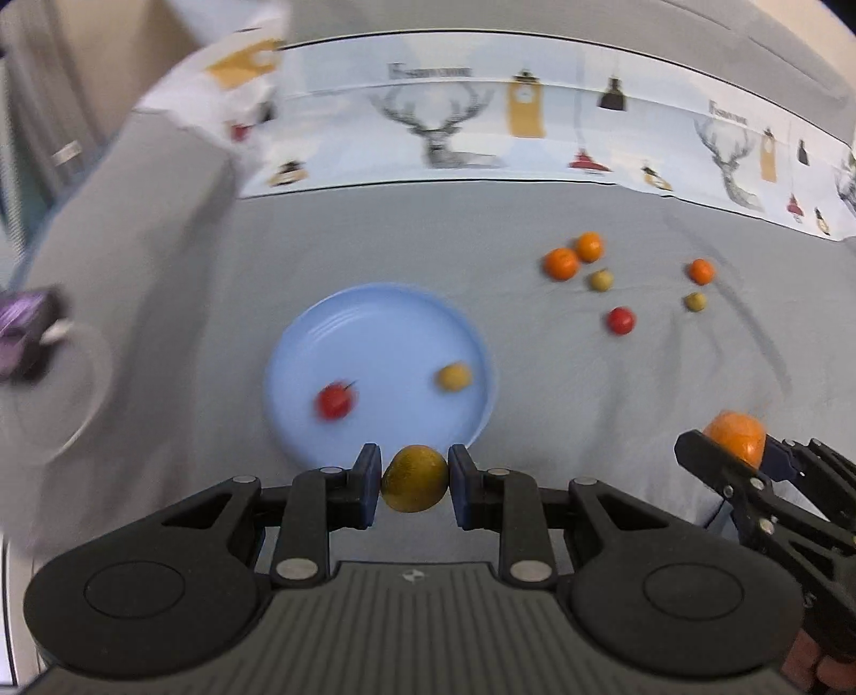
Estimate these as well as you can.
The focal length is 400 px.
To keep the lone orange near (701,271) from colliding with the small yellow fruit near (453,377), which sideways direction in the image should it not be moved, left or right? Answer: Left.
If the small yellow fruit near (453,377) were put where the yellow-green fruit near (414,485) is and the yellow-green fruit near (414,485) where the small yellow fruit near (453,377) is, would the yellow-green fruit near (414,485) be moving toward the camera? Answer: No.
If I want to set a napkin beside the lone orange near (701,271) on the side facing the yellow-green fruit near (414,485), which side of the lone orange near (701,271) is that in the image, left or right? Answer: Left.
